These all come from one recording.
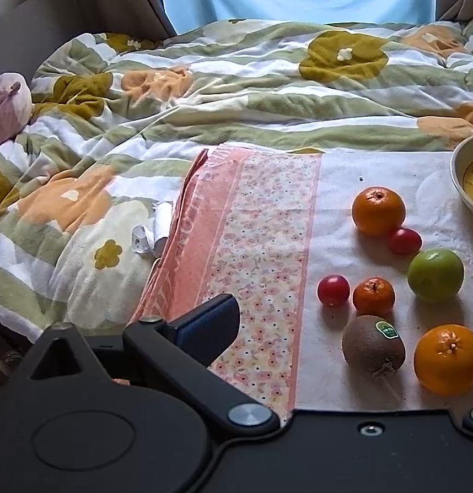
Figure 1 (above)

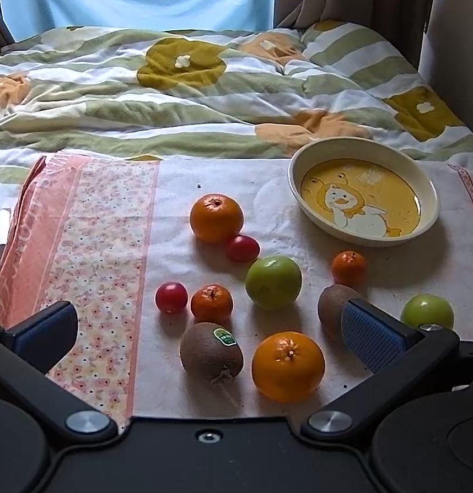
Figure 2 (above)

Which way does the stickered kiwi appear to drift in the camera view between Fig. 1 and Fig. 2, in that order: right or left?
Left

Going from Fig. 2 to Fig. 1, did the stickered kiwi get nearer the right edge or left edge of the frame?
Right edge

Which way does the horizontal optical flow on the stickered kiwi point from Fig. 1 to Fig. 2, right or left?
Left

